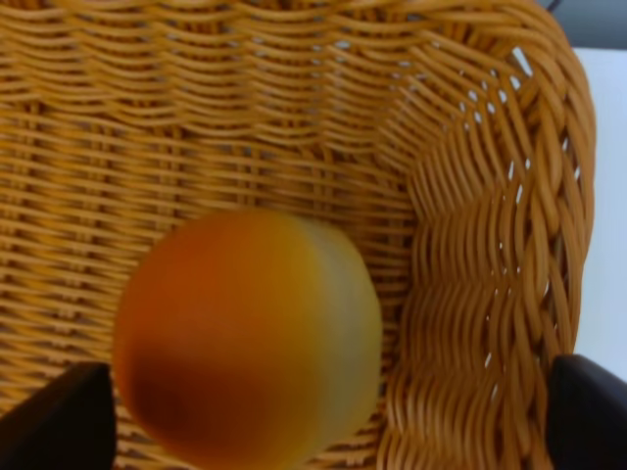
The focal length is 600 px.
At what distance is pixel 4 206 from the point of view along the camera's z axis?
21.6 centimetres

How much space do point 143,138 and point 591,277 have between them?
0.17 meters

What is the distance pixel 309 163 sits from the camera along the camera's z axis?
0.21 meters

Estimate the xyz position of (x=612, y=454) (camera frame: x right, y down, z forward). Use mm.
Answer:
(51, 37, 103)

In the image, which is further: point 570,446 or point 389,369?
point 389,369

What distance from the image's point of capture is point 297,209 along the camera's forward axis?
214mm

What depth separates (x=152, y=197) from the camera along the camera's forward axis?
215 millimetres

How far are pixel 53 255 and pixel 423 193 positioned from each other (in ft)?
0.43

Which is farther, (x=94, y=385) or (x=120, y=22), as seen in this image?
(x=120, y=22)

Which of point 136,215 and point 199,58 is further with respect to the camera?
point 136,215

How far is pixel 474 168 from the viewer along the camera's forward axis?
17.3cm

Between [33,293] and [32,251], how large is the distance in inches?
0.59

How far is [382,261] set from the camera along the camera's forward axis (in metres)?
0.21

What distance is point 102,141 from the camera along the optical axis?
8.45 inches

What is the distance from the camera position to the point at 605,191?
216 millimetres

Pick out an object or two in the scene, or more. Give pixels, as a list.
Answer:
- light orange-tan basket (489,245)
- peach (246,348)

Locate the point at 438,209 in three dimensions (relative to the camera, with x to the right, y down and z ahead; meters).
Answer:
(0.039, -0.009, 0.192)

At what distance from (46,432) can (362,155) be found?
0.15m
